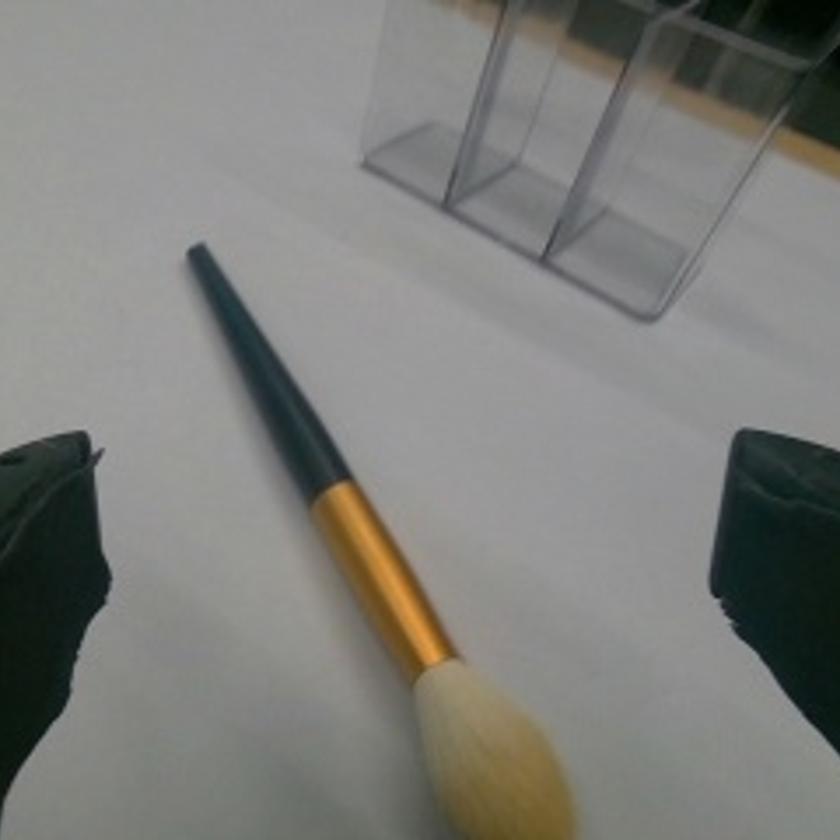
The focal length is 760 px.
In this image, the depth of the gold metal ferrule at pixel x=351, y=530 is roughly 16.4 cm.
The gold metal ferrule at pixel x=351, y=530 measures 1.2 cm across.
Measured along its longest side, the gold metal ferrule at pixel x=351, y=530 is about 4.4 cm.
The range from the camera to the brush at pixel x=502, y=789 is 12.9 cm.
